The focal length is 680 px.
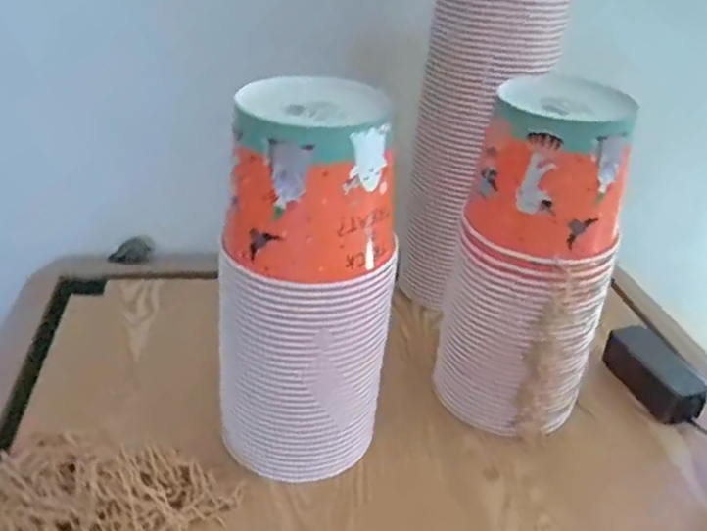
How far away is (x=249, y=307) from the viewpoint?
24.19 inches

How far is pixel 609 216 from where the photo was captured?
0.650 m

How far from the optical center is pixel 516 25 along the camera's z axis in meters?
0.802

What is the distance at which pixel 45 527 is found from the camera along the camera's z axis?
57.6cm

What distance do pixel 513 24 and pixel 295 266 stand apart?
43.7cm

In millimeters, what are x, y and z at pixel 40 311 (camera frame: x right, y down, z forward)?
(-434, 63, 946)

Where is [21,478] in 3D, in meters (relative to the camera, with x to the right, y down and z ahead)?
(-0.282, 0.181, 0.579)

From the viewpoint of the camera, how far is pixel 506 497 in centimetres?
70.0

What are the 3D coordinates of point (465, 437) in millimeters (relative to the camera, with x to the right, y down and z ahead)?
(125, 192, 761)

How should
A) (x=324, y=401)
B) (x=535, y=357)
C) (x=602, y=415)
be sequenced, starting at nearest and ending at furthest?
(x=324, y=401) → (x=535, y=357) → (x=602, y=415)

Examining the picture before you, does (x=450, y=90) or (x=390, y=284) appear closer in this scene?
(x=390, y=284)

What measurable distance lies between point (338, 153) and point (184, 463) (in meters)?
0.332

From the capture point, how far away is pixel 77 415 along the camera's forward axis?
0.849m

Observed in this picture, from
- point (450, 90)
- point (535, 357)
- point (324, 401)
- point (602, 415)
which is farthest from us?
point (450, 90)

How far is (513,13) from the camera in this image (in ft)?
2.613

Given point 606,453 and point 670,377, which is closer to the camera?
point 606,453

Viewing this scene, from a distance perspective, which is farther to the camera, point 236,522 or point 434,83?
point 434,83

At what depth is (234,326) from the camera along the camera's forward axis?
63.0 centimetres

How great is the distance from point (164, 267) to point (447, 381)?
0.436m

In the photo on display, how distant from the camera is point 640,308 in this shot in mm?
1052

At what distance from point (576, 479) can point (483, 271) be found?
0.242 metres

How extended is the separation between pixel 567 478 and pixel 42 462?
515mm

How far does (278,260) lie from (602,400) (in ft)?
1.523
